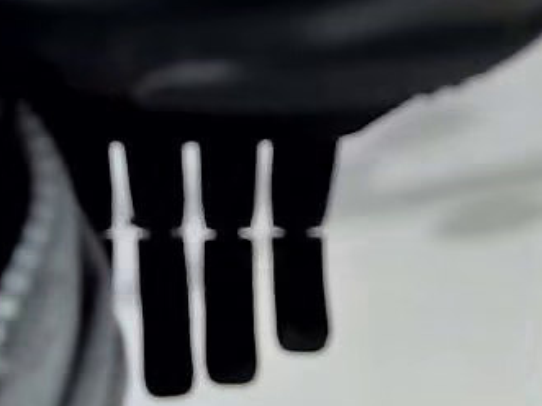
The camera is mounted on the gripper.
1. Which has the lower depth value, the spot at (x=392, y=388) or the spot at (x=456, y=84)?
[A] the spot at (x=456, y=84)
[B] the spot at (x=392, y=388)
[A]
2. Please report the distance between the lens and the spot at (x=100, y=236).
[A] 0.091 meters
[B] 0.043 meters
[A]
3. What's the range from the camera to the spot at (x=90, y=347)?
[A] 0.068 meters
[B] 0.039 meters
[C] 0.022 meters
[A]
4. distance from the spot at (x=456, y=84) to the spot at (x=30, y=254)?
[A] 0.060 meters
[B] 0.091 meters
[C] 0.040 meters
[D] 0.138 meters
[A]
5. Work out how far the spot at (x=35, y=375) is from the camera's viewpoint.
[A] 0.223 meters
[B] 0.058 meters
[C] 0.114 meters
[B]
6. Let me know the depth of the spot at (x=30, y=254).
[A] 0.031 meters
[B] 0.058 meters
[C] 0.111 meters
[B]
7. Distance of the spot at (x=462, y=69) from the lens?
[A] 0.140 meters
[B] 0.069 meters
[B]
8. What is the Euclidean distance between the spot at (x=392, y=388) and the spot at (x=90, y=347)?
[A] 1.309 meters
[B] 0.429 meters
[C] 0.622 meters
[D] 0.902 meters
[B]
